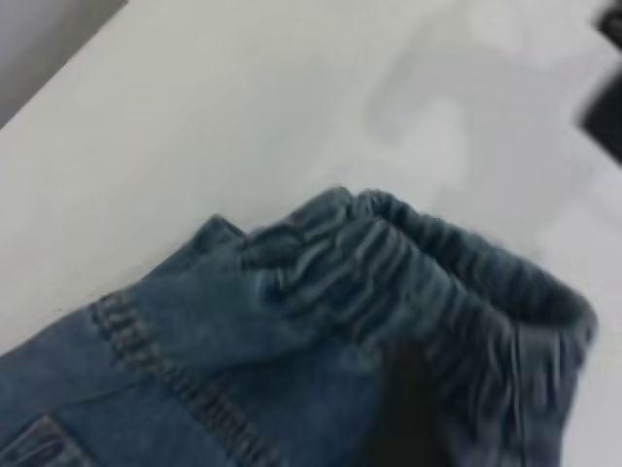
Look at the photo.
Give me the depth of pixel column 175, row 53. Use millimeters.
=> Approximately 442 mm
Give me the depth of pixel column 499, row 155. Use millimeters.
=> Approximately 428 mm
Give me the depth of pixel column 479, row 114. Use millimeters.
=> Approximately 441 mm
